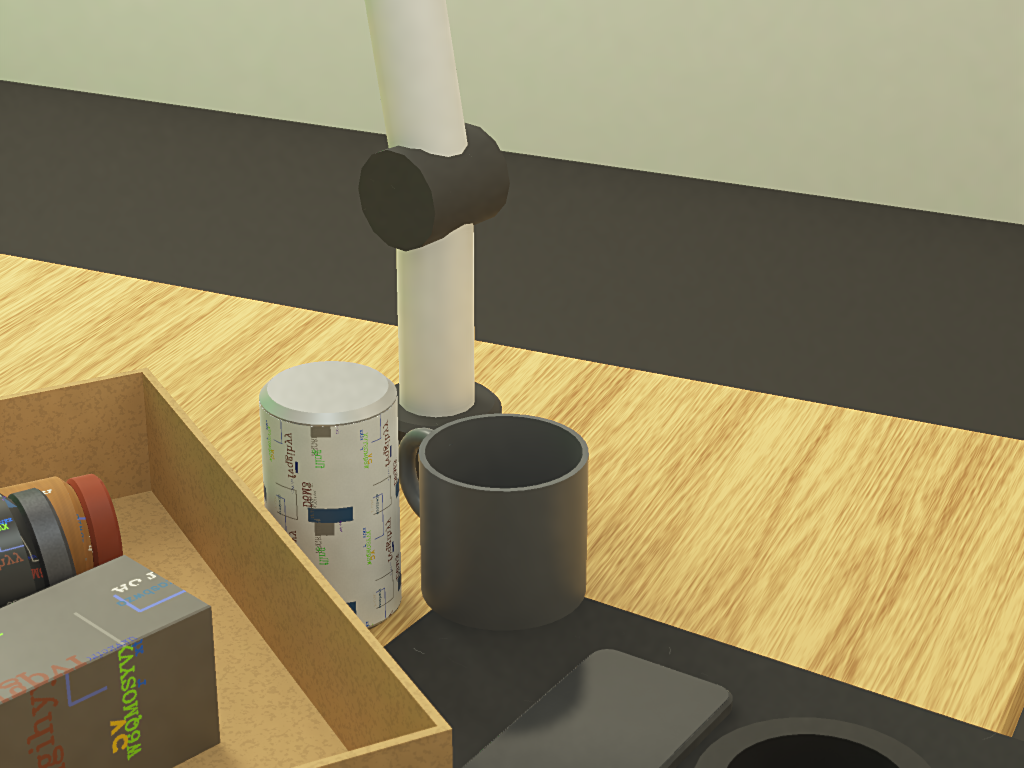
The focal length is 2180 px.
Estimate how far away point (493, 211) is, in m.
1.182
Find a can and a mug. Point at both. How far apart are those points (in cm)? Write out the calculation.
Can: pixel (337, 477), depth ≈ 102.6 cm
Mug: pixel (499, 531), depth ≈ 104.9 cm
Offset across the image ≈ 8.1 cm
Depth offset = 104.9 - 102.6 = 2.3 cm
Distance = √(offset across the image² + depth offset²) = √(8.1² + 2.3²) = 8.4 cm
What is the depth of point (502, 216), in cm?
334.2
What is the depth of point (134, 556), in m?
1.132
